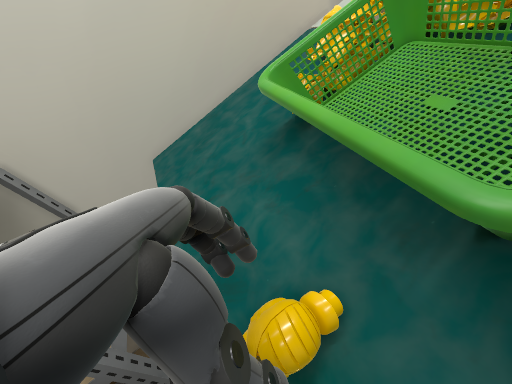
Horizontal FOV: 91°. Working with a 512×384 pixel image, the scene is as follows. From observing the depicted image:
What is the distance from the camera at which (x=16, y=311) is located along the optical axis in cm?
4.7

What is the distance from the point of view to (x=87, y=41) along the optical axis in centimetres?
57.8

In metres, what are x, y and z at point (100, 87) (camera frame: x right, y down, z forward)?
(-0.388, -0.261, 0.628)

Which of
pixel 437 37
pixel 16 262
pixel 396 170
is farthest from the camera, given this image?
pixel 437 37

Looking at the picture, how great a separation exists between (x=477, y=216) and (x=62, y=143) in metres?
0.817

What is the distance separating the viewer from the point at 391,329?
0.190 metres

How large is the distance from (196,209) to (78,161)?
2.334 ft

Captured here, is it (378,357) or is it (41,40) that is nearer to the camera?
(378,357)

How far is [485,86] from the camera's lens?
0.282 metres

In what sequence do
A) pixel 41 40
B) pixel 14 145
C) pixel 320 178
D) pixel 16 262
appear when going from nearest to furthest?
pixel 16 262, pixel 320 178, pixel 41 40, pixel 14 145

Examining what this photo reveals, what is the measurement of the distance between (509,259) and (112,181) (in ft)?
2.726

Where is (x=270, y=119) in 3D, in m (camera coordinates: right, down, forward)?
(0.029, -0.144, 0.500)

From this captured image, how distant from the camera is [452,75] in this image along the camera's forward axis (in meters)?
0.309

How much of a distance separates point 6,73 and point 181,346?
2.519 feet

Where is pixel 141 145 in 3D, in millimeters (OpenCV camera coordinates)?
(-332, -135, 729)

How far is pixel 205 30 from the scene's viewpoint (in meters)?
0.660

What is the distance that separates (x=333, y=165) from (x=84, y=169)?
2.253 feet

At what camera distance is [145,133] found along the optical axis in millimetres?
718

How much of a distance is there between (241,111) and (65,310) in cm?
59.2

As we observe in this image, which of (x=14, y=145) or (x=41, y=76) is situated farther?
(x=14, y=145)

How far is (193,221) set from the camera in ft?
0.471

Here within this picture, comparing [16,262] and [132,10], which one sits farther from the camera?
[132,10]

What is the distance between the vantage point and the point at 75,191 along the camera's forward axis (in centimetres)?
71.6
